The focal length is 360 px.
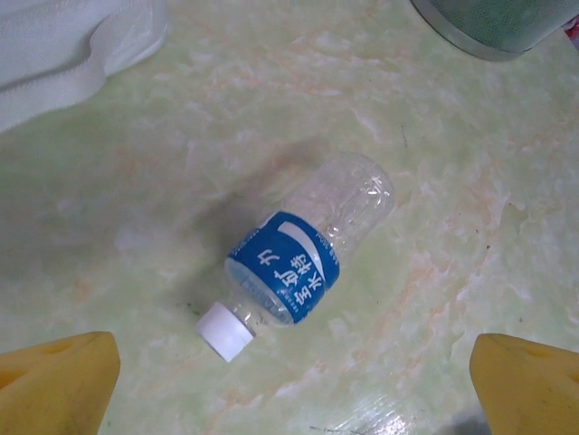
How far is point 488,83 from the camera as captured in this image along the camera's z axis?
41.2 cm

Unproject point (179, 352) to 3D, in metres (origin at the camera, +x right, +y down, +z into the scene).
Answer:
(-0.072, 0.088, 0.231)

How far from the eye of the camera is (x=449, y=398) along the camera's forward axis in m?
0.28

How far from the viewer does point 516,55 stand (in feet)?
1.41

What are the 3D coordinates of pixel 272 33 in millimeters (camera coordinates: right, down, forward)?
(-16, -173, 333)

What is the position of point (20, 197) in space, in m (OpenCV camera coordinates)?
(-0.174, -0.013, 0.228)

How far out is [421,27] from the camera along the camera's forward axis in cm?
40.4

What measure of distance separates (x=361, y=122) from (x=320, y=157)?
6.1 cm

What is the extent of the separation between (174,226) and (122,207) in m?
0.04

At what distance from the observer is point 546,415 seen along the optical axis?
6.7 centimetres

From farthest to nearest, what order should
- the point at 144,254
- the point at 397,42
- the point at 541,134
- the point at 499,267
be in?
the point at 541,134 → the point at 397,42 → the point at 499,267 → the point at 144,254

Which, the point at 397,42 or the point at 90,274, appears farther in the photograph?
the point at 397,42

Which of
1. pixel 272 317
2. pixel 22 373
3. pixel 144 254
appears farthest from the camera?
pixel 144 254

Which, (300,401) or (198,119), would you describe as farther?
(198,119)

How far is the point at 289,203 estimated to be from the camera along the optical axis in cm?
23.8

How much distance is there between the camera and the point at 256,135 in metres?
0.30

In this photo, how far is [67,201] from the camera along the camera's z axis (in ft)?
0.77

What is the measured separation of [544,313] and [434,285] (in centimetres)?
12.6

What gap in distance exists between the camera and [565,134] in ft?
1.41

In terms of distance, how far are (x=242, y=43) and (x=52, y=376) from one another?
0.31m

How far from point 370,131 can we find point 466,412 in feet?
0.82

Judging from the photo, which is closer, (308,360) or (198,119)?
(308,360)

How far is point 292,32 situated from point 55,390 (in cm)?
34.9
